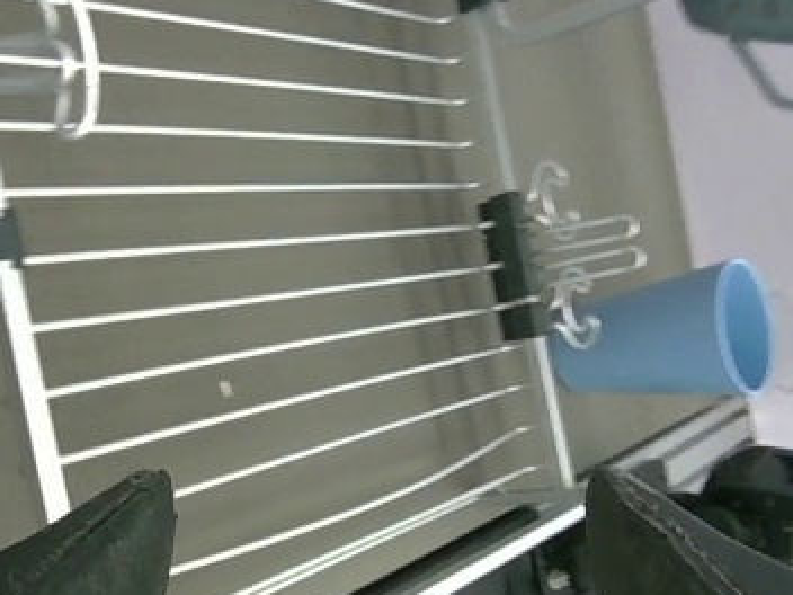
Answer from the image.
Input: how far do I still have to push forward to be even with the light-blue tumbler
I need it in inches. Reply in plain English.
Output: About 11.7 in, forward only.
